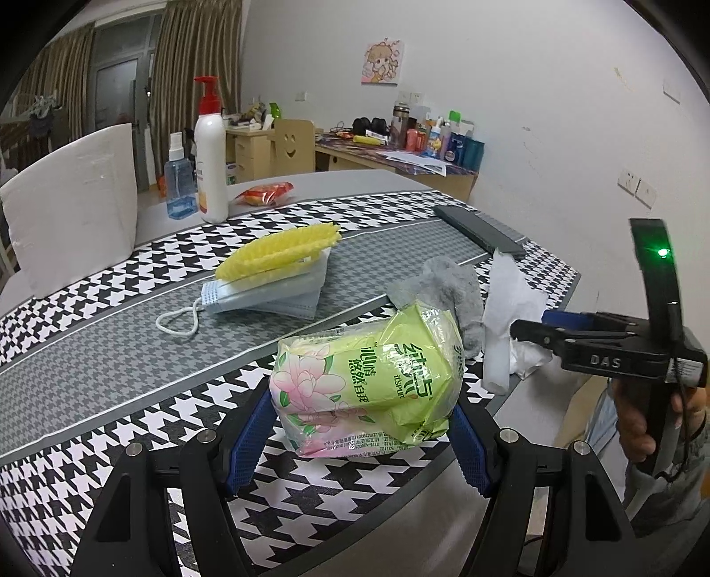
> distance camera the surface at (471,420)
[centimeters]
8.1cm
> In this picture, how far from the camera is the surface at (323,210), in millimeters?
369mm
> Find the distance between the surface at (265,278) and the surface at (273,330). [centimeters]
4.2cm
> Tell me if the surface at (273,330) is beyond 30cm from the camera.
no
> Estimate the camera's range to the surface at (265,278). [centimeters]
16.9cm
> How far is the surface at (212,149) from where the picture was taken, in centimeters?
24.6cm
